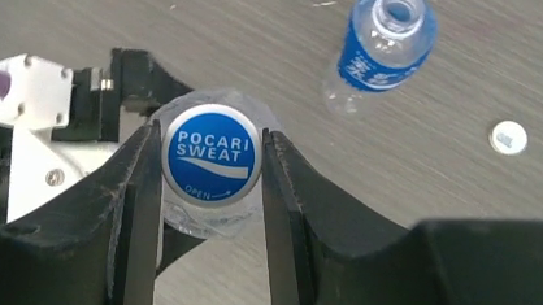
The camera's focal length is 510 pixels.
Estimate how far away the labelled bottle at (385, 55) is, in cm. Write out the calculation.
Real size ≈ 5.3 cm
Endpoints: (345, 35), (416, 70)
Size in the image = √((416 − 345)² + (70 − 35)²) = 79 px
Distance from the camera = focal length × real size / size in the image = 510 × 5.3 / 79 = 34.2 cm
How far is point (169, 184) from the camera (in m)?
0.14
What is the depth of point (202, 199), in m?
0.14
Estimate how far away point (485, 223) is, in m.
0.04
